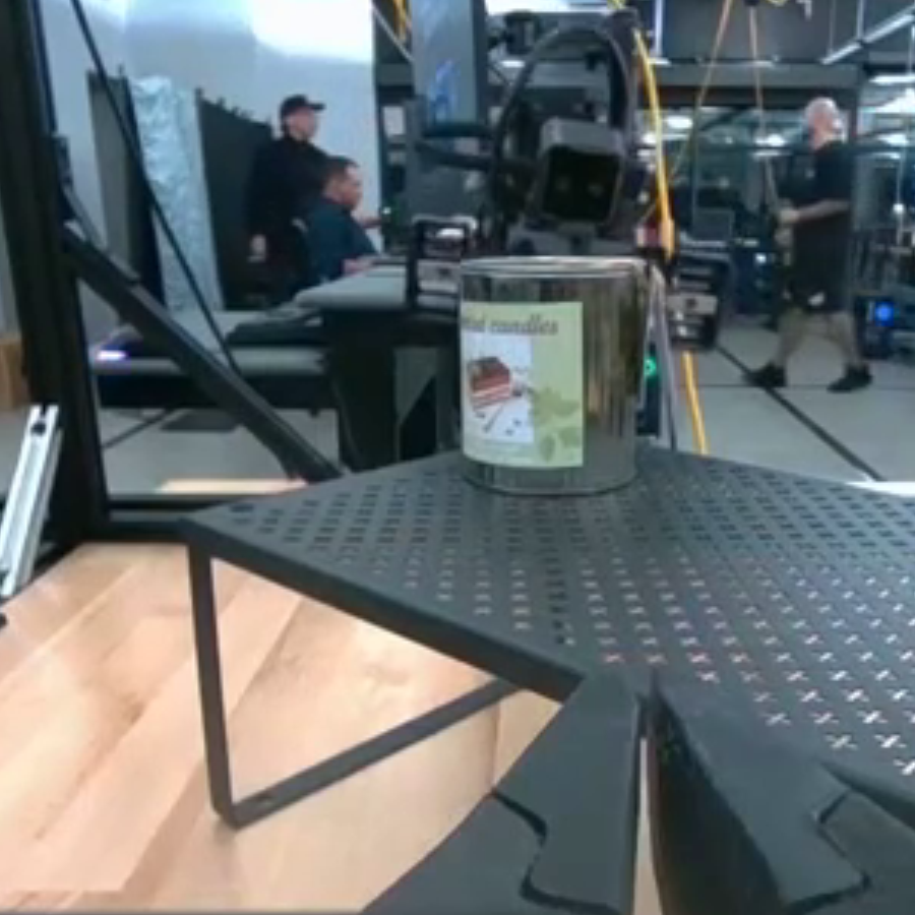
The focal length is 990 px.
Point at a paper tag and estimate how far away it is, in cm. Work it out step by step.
Location: (520, 340)
Opposite edges: (523, 303), (523, 465)
Size in pixels = 465 - 303 = 162 px
True size ≈ 6.4 cm
Depth = focal length × true size / size in pixels = 990 × 6.4 / 162 = 39.1 cm
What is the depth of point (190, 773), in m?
0.456
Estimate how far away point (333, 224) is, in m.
4.522
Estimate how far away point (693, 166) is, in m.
5.311
